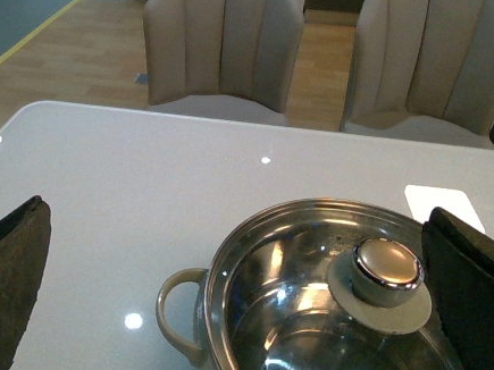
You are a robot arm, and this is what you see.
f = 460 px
### Along the gripper's forward direction, how far do the fingertips have left to the pot at pixel (281, 318)? Tell me briefly.
Estimated 19.0 cm.

### From the wrist camera's point of view, how high or low is the pot at pixel (281, 318) relative to the gripper's aim? Tell me briefly.
Nudge it 29.3 cm down.

### how far left-right is the pot at pixel (281, 318) relative to the hand
Tell me briefly.
It comes to 7.1 cm to the right.

